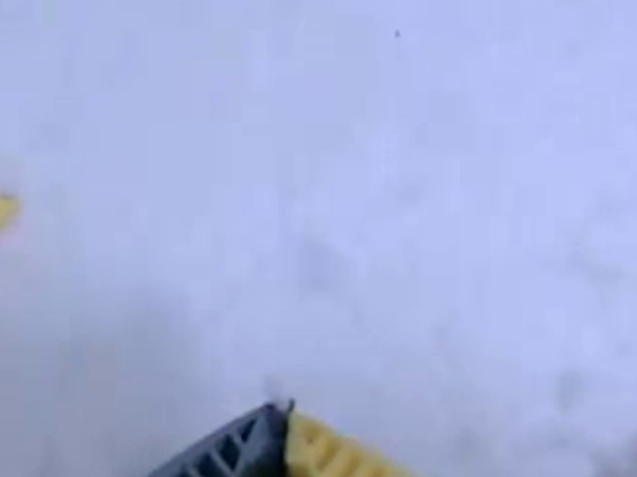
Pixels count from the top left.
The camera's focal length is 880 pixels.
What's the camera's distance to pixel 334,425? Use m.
Roughly 0.149 meters.
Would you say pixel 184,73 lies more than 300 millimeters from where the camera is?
No.
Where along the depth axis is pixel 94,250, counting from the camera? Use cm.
Roughly 15.0 centimeters.
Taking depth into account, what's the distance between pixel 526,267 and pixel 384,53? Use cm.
Roughly 4.7 centimeters.
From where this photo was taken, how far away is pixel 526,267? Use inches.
Roughly 6.2 inches.
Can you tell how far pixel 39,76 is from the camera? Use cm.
Roughly 15.4 centimeters.
